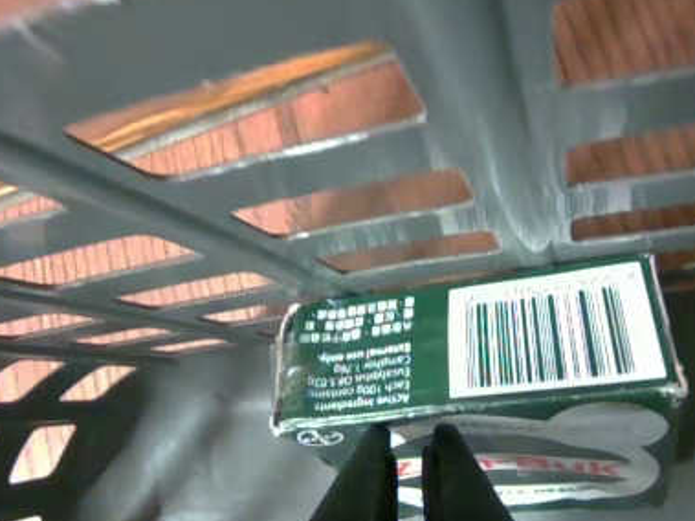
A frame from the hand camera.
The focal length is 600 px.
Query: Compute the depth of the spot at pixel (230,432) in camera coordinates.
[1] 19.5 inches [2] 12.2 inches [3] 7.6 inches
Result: 3
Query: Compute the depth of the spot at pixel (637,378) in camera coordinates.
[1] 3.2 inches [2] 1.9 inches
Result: 1
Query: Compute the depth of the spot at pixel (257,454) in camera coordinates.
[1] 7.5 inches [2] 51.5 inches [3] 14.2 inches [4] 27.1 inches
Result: 1
